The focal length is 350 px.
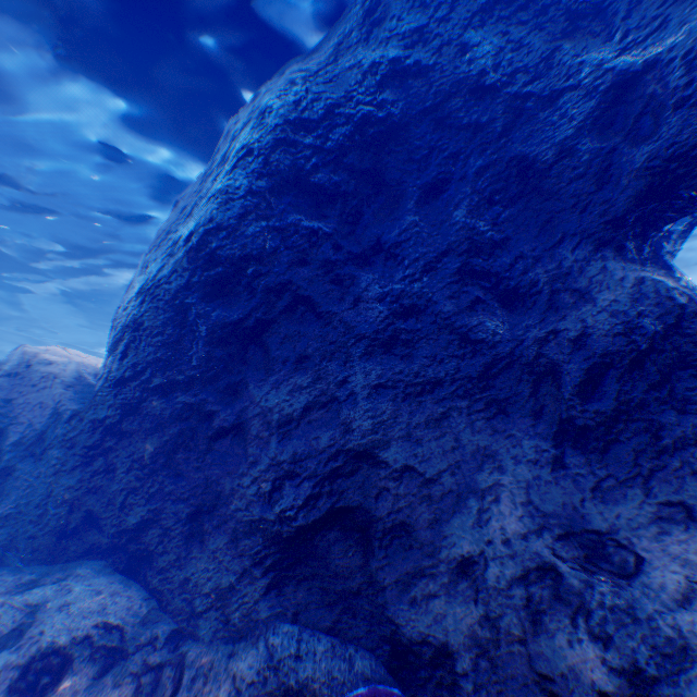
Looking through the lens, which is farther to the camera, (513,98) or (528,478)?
(513,98)

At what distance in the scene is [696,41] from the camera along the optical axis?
11.3ft

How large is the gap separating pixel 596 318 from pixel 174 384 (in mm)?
5355

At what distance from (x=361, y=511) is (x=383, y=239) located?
359cm

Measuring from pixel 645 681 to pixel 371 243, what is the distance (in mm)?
4879

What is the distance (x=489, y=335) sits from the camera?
14.2 ft

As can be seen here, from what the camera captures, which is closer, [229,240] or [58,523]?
[229,240]

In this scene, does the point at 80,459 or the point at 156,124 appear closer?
the point at 80,459

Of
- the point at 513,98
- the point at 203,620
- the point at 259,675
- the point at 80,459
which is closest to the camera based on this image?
the point at 259,675

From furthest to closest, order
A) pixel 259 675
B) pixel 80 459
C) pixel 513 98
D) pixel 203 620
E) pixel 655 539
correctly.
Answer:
pixel 80 459 > pixel 513 98 > pixel 203 620 > pixel 259 675 > pixel 655 539

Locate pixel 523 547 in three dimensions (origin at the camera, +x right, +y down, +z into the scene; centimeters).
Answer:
(157, 179, 314)

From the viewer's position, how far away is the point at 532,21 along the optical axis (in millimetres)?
4695

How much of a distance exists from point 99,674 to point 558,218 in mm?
7748

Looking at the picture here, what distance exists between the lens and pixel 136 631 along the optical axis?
4.40m

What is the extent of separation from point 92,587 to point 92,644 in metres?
0.79

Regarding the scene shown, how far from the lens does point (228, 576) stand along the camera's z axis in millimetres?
4113

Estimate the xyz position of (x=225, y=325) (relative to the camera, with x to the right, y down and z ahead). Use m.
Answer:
(-1.76, -0.34, 5.02)

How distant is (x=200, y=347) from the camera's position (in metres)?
5.07

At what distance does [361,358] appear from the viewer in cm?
458

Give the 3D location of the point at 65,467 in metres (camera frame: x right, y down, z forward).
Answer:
(-4.16, 1.75, 5.12)

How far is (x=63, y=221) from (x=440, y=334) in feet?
35.0

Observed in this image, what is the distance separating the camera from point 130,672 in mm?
3961

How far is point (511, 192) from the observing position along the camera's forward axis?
15.6 feet
